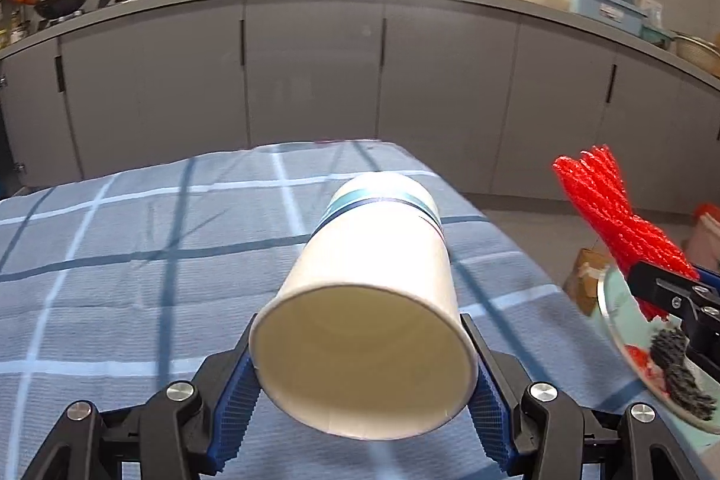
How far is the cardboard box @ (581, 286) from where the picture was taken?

It's about 775 millimetres away.

